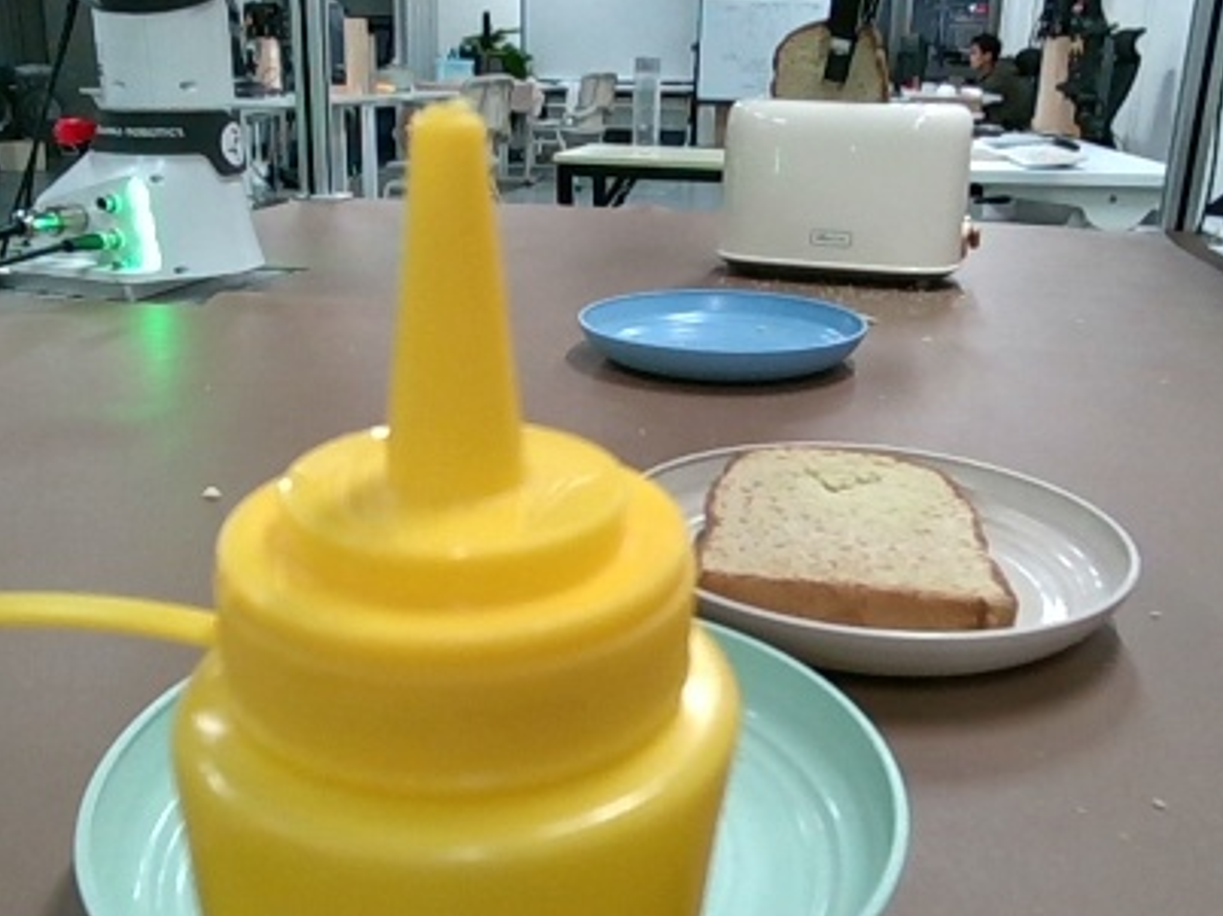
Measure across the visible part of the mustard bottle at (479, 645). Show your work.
Physical size ≈ 4.0 cm
Opposite edges: (208, 645), (713, 645)
Size in the image = 713 - 208 = 505 px
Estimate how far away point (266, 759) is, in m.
0.085
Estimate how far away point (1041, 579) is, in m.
0.449
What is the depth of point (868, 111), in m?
1.061
